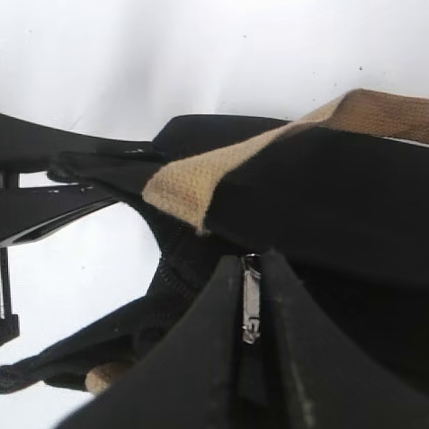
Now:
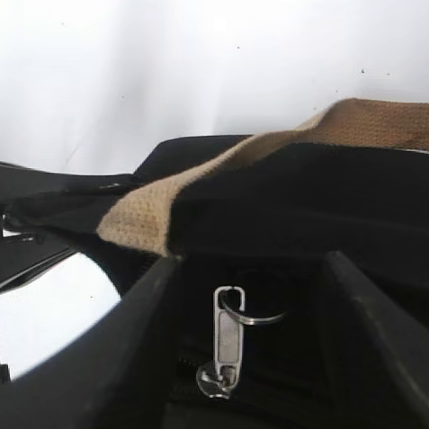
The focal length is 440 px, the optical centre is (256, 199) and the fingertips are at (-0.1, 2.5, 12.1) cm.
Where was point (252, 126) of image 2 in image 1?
[253, 109]
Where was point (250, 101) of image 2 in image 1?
[253, 85]
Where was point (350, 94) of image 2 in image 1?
[357, 86]
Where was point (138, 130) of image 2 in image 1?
[142, 106]
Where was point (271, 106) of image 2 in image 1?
[273, 91]
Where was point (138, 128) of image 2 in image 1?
[142, 104]
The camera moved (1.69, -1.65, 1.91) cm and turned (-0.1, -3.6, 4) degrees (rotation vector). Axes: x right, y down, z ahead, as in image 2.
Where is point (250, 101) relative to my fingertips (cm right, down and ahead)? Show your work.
Match in image 1: (253, 85)
Lens distortion: small
Without the rotation = (253, 85) rotated by (0.1, 3.6, -4) degrees = (273, 84)
Disparity in x = 273 - 250 = 23 px
Pixels from centre = 273 - 256 = 17 px
Depth = (focal length * move right - pixels from centre * move ahead) / disparity = (440 * 1.69 - 17 * 1.91) / 23 = (743.6 - 32.47) / 23 = 711.13 / 23 = 30.9 cm
Right of the camera = (x - centre x) * depth / focal length = (250 - 256) * 30.9 / 440 = -0.4 cm
Down from the camera = (y - centre y) * depth / focal length = (101 - 199) * 30.9 / 440 = -6.9 cm
From the fingertips = (right, down, depth) - fingertips = (-0.4, -6.9, 30.9) - (-0.1, 2.5, 12.1) = (-0.3, -9.4, 18.8) cm
Between the fingers? no
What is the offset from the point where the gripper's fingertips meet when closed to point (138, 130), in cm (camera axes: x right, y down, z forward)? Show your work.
Match in image 1: (142, 106)
Lens distortion: small
Without the rotation = (142, 106) rotated by (0.1, 3.6, -4) degrees = (165, 114)
Disparity in x = 165 - 138 = 27 px
Pixels from centre = 165 - 256 = -91 px
Depth = (focal length * move right - pixels from centre * move ahead) / disparity = (440 * 1.69 - (-91) * 1.91) / 27 = (743.6 - (-173.81)) / 27 = 917.41 / 27 = 34.0 cm
Right of the camera = (x - centre x) * depth / focal length = (138 - 256) * 34.0 / 440 = -9.1 cm
Down from the camera = (y - centre y) * depth / focal length = (130 - 199) * 34.0 / 440 = -5.3 cm
From the fingertips = (right, down, depth) - fingertips = (-9.1, -5.3, 34.0) - (-0.1, 2.5, 12.1) = (-9.0, -7.8, 21.9) cm
Between the fingers? no
